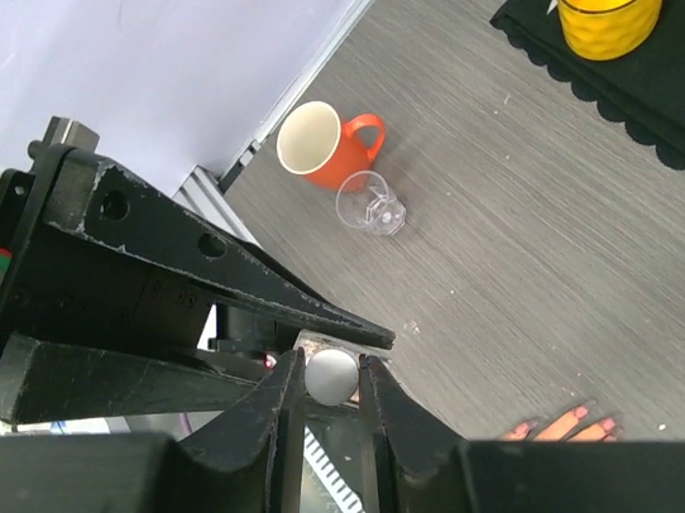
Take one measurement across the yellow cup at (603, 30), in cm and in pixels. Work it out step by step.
Actual size ~ 7.9 cm
Opposite edges: (563, 30), (651, 30)
Size in the image = 651 - 563 = 88 px
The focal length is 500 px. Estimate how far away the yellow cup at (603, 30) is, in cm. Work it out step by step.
Depth = focal length * actual size / size in the image = 500 * 7.9 / 88 = 44.9 cm
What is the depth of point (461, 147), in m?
0.561
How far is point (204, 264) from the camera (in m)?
0.153
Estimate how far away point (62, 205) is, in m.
0.123
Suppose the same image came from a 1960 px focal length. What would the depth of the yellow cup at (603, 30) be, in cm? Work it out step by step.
Depth = focal length * actual size / size in the image = 1960 * 7.9 / 88 = 176.0 cm
